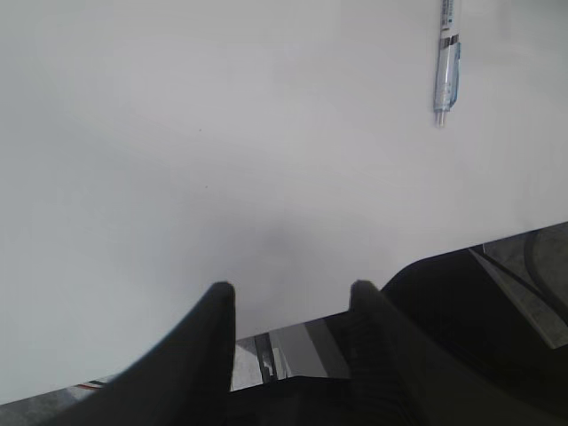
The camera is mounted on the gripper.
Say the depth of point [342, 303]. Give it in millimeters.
328

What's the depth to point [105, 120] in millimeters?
289

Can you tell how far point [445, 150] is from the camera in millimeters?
323

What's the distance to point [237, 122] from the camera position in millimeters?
300

